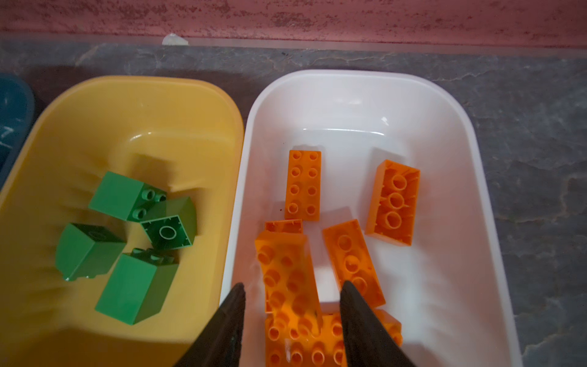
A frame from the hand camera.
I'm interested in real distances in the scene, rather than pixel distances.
Prompt: Estimate the distance that separates point x=233, y=238 and point x=171, y=202.
Response: 89 millimetres

Prompt: Give me the range from the camera to point x=71, y=300.
Response: 177 millimetres

Prompt: Checking: how far is point x=515, y=175 from my camera right now?
Response: 204 millimetres

Prompt: Now find how far point x=166, y=248 is from point x=208, y=72.
Response: 192 millimetres

Prompt: Need depth of point x=166, y=248 from the camera.
Response: 178 millimetres

Prompt: Find the depth of point x=128, y=248.
Response: 190 millimetres

